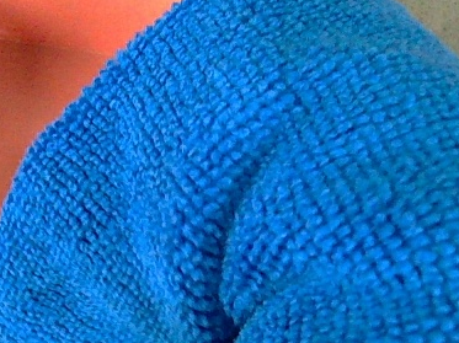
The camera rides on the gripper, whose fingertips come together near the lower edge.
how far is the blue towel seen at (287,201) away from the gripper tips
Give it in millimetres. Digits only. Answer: 43
